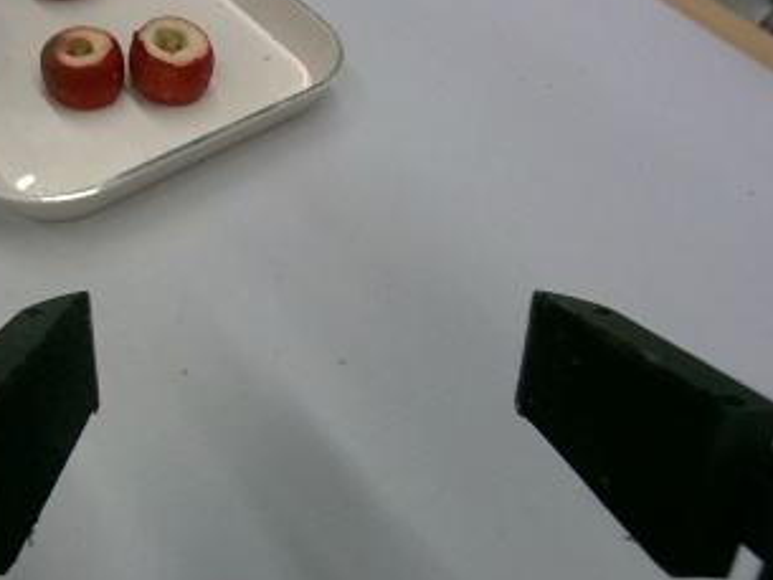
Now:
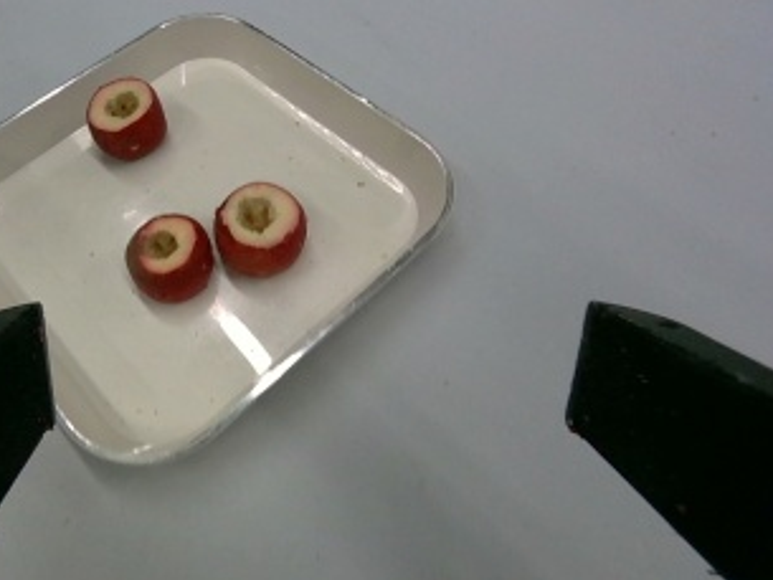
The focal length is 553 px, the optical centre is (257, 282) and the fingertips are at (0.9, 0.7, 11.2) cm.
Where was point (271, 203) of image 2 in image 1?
[185, 36]
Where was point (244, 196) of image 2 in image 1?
[162, 25]
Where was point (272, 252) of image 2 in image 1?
[180, 71]
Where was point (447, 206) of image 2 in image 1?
[335, 70]
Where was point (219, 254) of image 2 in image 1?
[130, 75]
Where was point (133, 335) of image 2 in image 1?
[34, 128]
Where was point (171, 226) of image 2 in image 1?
[89, 35]
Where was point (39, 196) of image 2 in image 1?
out of view
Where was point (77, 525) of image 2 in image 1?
out of view
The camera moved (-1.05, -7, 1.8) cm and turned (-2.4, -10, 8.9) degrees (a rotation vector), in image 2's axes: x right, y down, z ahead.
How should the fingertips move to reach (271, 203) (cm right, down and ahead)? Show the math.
In image 1: (185, 36)
Lens distortion: small
Without the rotation = (185, 36) rotated by (2.4, 10, -8.9) degrees = (242, 18)
Parallax in y = 18 - 203 = -185 px
Pixels from centre = 18 - 282 = -264 px
Depth = (focal length * move down - pixels from centre * move ahead) / parallax = (553 * (-7) - (-264) * 1.8) / (-185) = (-3871 - (-475.2)) / (-185) = -3395.8 / (-185) = 18.4 cm
Right of the camera = (x - centre x) * depth / focal length = (271 - 257) * 18.4 / 553 = 0.5 cm
Down from the camera = (y - centre y) * depth / focal length = (203 - 282) * 18.4 / 553 = -2.6 cm
From the fingertips = (right, down, depth) - fingertips = (0.5, -2.6, 18.4) - (0.9, 0.7, 11.2) = (-0.4, -3.3, 7.2) cm
Between the fingers? no
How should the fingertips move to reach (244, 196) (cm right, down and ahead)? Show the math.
In image 1: (162, 25)
Lens distortion: small
Without the rotation = (162, 25) rotated by (2.4, 10, -8.9) degrees = (218, 13)
Parallax in y = 13 - 196 = -183 px
Pixels from centre = 13 - 282 = -269 px
Depth = (focal length * move down - pixels from centre * move ahead) / parallax = (553 * (-7) - (-269) * 1.8) / (-183) = (-3871 - (-484.2)) / (-183) = -3386.8 / (-183) = 18.5 cm
Right of the camera = (x - centre x) * depth / focal length = (244 - 257) * 18.5 / 553 = -0.4 cm
Down from the camera = (y - centre y) * depth / focal length = (196 - 282) * 18.5 / 553 = -2.9 cm
From the fingertips = (right, down, depth) - fingertips = (-0.4, -2.9, 18.5) - (0.9, 0.7, 11.2) = (-1.3, -3.6, 7.3) cm
Between the fingers? no
